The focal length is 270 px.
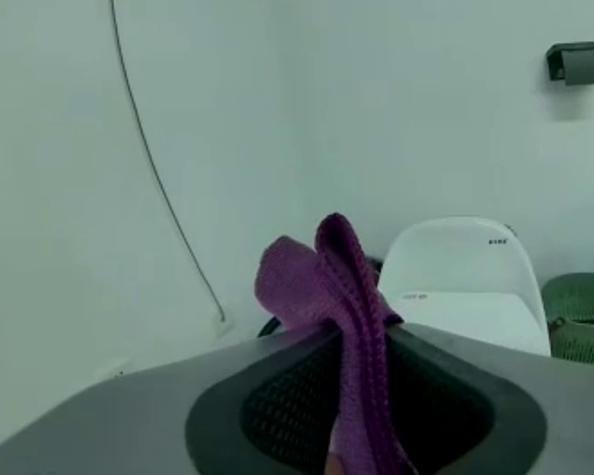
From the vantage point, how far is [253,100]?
943 mm

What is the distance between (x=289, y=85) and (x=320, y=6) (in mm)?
384

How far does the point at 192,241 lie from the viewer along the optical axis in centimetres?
79.3

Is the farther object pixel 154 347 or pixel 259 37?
pixel 259 37

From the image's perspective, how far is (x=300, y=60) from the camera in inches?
41.82

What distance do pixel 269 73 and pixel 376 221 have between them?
2.507 ft

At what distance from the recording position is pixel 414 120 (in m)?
0.881

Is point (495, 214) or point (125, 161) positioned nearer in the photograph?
point (125, 161)

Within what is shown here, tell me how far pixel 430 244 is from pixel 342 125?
2.102 feet

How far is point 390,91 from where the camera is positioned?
0.891 meters

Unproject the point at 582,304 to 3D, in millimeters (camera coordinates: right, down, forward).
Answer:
(1016, 302, 673)

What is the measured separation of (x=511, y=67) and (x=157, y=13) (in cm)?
114.6

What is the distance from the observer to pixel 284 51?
1.047 meters

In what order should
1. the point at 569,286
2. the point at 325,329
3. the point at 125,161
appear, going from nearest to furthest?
the point at 325,329
the point at 125,161
the point at 569,286

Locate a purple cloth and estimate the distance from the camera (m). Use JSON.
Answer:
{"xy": [360, 369], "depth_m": 0.102}

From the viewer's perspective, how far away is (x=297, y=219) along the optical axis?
1.168m

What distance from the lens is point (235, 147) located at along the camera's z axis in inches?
35.28

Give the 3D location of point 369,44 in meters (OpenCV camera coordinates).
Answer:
(0.258, -0.754, 0.870)

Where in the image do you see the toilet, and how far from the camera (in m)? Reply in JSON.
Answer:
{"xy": [461, 273], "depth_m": 0.642}
